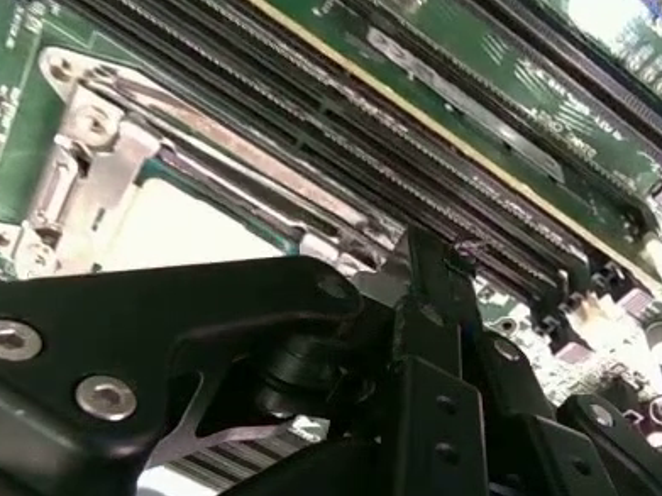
Between the surface at x=581, y=451 and the surface at x=568, y=202, the distance is 2.5 inches.
The segment joining the surface at x=424, y=180 and the surface at x=600, y=188 has a length of 1.6 inches.
From the surface at x=212, y=129 to the surface at x=530, y=459 it is 4.1 inches.
